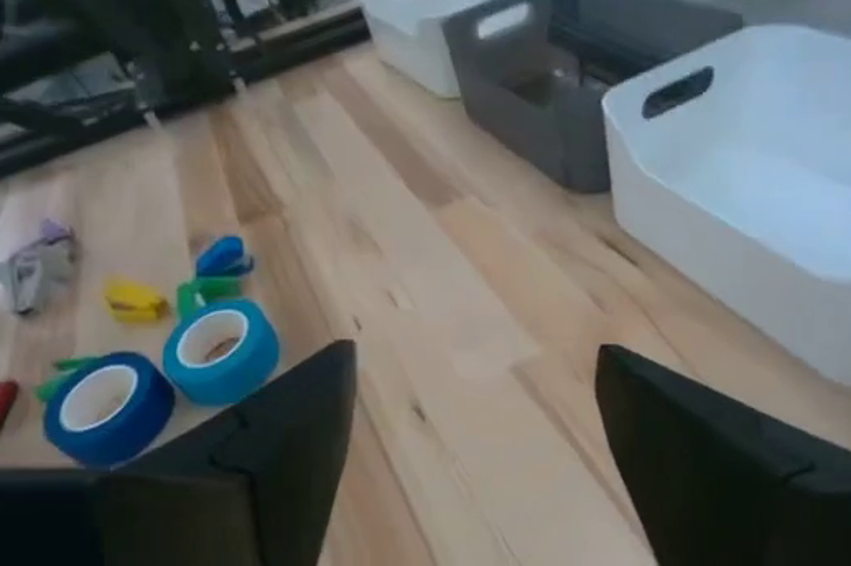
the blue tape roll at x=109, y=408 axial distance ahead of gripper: 15.2 centimeters.
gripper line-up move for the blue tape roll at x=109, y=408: 18.6 centimeters to the left and 11.8 centimeters down.
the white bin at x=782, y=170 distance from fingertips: 33.6 centimeters.
